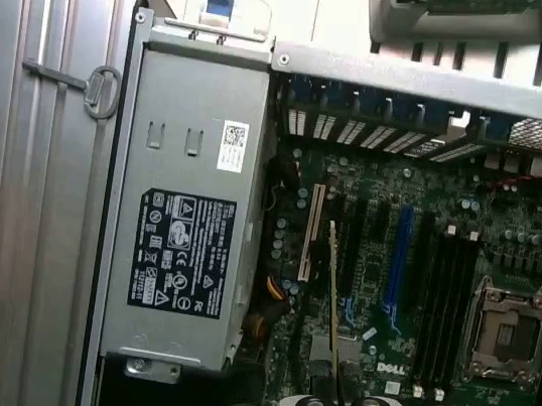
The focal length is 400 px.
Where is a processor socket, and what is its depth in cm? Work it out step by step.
Location: (507, 327)
Edges: (500, 379), (512, 292)
Apparent span = √((512 − 500)² + (379 − 292)²) = 88 px
True span ≈ 8.3 cm
Distance = focal length × true span / apparent span = 400 × 8.3 / 88 = 37.7 cm
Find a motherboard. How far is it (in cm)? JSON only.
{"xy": [453, 252], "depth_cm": 36.3}
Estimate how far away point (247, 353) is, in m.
0.262
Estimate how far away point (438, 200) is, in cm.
36.2
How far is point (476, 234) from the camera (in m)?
0.346
